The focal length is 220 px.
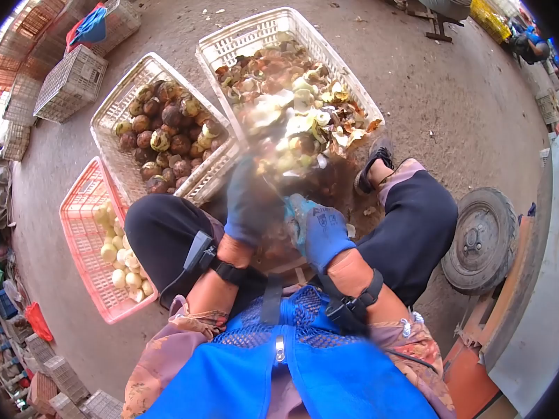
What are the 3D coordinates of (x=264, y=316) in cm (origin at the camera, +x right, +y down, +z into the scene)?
(-2.3, 17.1, 31.2)

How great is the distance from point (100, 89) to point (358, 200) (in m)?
1.453

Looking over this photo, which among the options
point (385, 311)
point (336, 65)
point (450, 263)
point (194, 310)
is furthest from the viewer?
point (450, 263)

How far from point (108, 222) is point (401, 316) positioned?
3.422 feet

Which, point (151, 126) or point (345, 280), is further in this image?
point (151, 126)

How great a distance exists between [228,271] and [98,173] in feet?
2.128

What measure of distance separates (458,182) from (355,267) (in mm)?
783

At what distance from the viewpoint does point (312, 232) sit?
31.0 centimetres

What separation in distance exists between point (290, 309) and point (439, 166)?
2.629 ft

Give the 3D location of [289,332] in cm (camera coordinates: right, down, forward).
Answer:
(1.2, 13.6, 21.1)

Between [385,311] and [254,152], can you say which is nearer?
[385,311]

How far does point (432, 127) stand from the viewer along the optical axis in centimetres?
67.9

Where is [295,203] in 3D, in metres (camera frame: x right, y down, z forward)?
(0.025, -0.009, 0.336)

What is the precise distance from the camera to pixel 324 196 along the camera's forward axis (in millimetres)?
732

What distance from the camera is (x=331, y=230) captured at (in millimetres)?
311

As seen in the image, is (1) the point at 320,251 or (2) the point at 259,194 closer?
(1) the point at 320,251

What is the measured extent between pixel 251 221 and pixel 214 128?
15.81 inches

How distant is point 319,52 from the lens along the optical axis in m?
0.499

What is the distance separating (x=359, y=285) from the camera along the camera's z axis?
0.943ft

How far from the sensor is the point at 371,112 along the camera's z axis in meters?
0.463

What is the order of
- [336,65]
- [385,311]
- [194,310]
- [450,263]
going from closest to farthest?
[385,311] < [194,310] < [336,65] < [450,263]

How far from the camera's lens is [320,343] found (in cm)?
21.3

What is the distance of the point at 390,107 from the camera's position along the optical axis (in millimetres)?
697
